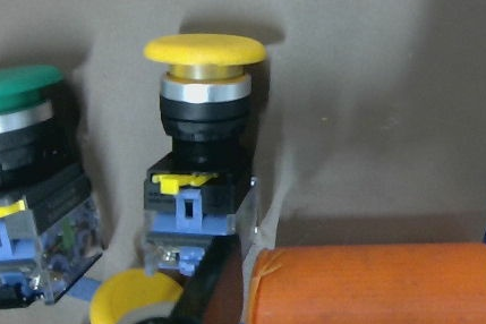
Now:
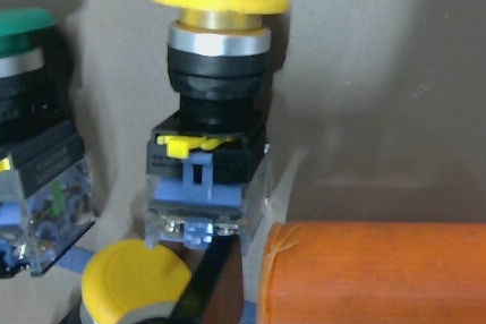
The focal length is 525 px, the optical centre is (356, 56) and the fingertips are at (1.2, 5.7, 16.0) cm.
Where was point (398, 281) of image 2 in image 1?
[371, 298]
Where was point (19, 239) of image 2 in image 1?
[34, 272]
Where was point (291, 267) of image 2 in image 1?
[275, 289]
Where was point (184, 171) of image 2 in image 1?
[177, 206]
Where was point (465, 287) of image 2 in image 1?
[431, 301]
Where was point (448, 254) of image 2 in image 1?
[416, 272]
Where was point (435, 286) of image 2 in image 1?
[405, 301]
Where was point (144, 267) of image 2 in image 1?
[146, 294]
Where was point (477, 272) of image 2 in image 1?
[443, 287]
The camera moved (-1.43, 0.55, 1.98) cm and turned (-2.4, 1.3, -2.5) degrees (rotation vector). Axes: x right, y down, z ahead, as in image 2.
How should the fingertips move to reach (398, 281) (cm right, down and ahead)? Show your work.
In image 1: (371, 298)
Lens distortion: small
Corrected for the turn = (371, 298) rotated by (2.4, -1.3, 2.5) degrees = (349, 272)
Parallax in x = 349 - 398 = -49 px
Pixels from centre = 349 - 356 = -7 px
Depth = (focal length * move right - pixels from centre * move ahead) / parallax = (525 * (-1.43) - (-7) * 1.98) / (-49) = (-750.75 - (-13.86)) / (-49) = -736.89 / (-49) = 15.0 cm
Right of the camera = (x - centre x) * depth / focal length = (398 - 356) * 15.0 / 525 = 1.2 cm
Down from the camera = (y - centre y) * depth / focal length = (281 - 56) * 15.0 / 525 = 6.4 cm
From the fingertips = (right, down, depth) - fingertips = (1.2, 6.4, 15.0) - (1.2, 5.7, 16.0) = (0.0, 0.7, -1.0) cm
Between the fingers? yes
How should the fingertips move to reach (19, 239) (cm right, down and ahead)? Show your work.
In image 1: (34, 272)
Lens distortion: small
Corrected for the turn = (34, 272) rotated by (2.4, -1.3, 2.5) degrees = (14, 235)
Parallax in x = 14 - 19 = -5 px, too small to triangulate
Depth by eye ~ 15.4 cm
Right of the camera = (x - centre x) * depth / focal length = (19 - 356) * 15.4 / 525 = -9.9 cm
Down from the camera = (y - centre y) * depth / focal length = (239 - 56) * 15.4 / 525 = 5.4 cm
From the fingertips = (right, down, depth) - fingertips = (-9.9, 5.4, 15.4) - (1.2, 5.7, 16.0) = (-11.1, -0.3, -0.6) cm
Between the fingers? no
